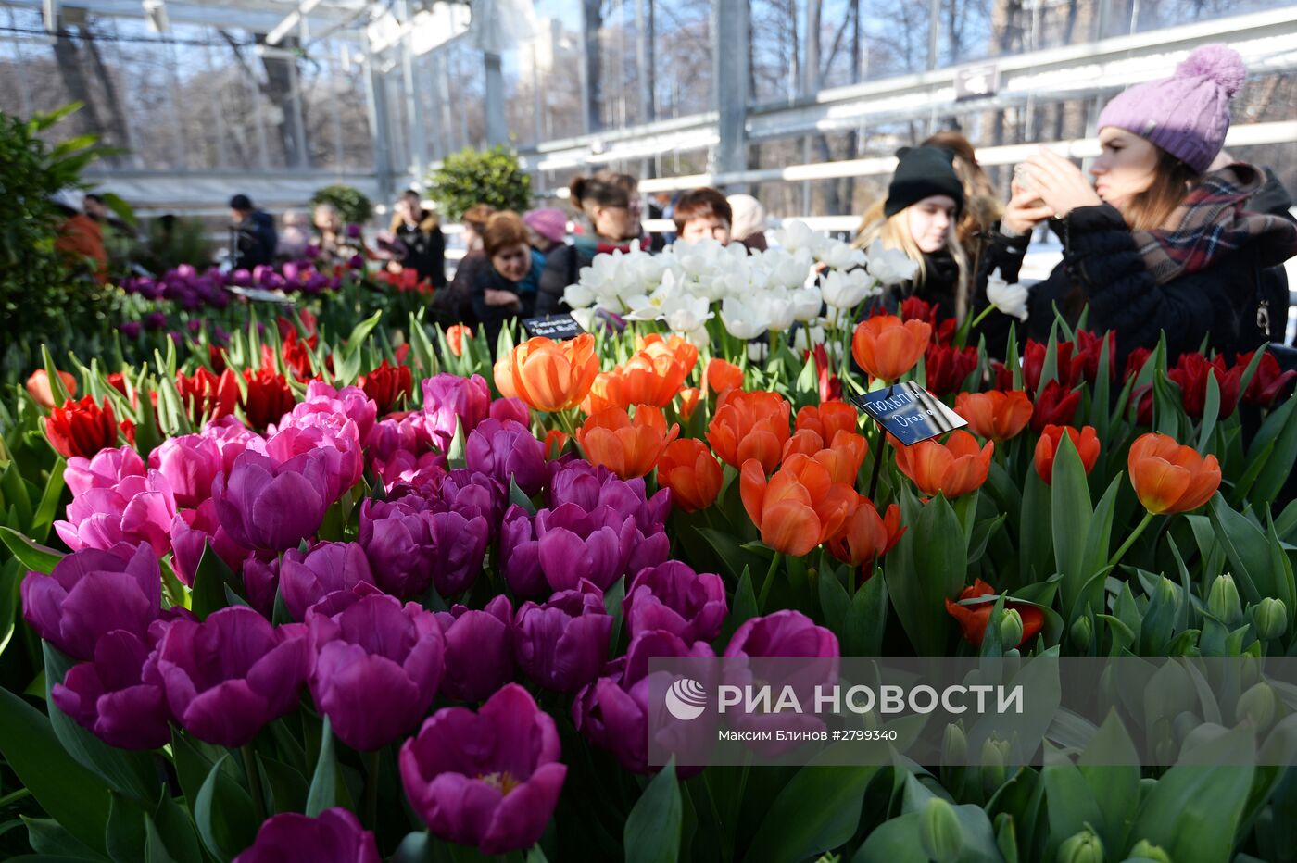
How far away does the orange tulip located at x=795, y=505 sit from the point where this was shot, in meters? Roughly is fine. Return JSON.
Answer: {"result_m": 0.76}
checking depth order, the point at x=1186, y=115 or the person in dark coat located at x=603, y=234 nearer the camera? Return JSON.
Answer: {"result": "point at x=1186, y=115"}
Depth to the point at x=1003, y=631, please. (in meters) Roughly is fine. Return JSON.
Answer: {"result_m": 0.76}
